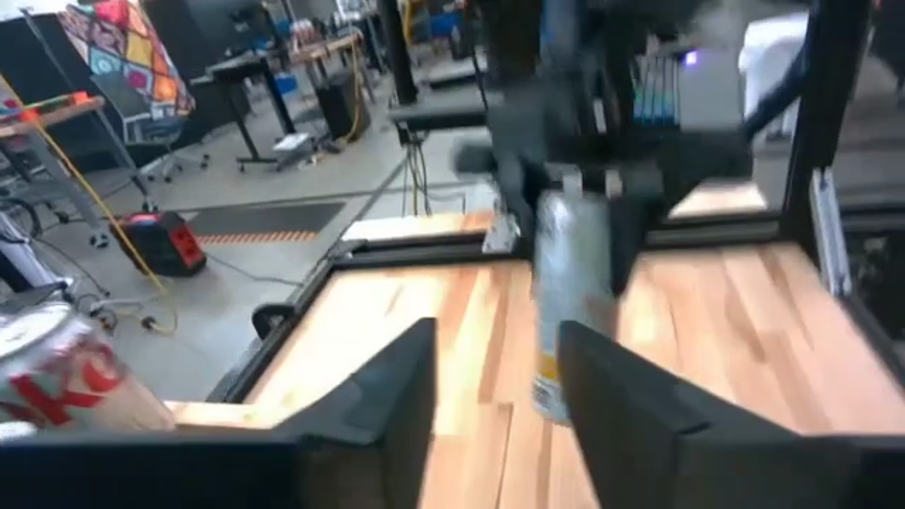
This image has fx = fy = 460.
> The tall can at (588, 304) is on the left or the right of the end effector?
right
> How far ahead of your fingertips is the tall can at (588, 304), counting only the way the gripper faces in cm?
15.7 cm
